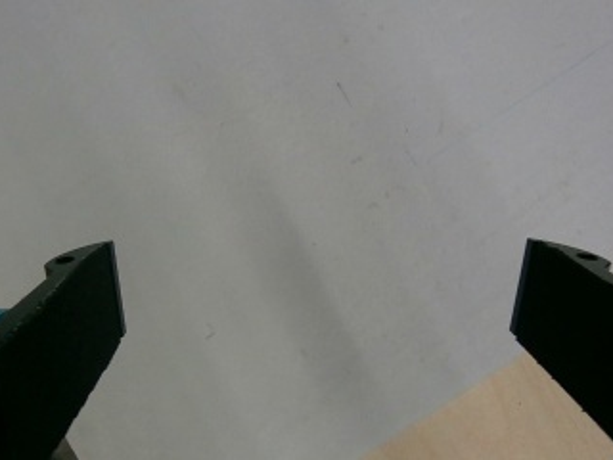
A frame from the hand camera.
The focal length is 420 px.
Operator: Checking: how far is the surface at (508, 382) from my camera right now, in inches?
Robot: Somewhere near 9.8 inches.
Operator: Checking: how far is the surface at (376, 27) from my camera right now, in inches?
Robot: Somewhere near 9.7 inches.
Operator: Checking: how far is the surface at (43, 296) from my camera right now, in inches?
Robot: Somewhere near 2.7 inches.
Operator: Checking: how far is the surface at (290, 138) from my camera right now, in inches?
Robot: Somewhere near 9.5 inches.
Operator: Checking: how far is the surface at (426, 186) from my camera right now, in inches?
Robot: Somewhere near 9.7 inches.
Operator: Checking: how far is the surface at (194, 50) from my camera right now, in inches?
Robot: Somewhere near 9.3 inches.
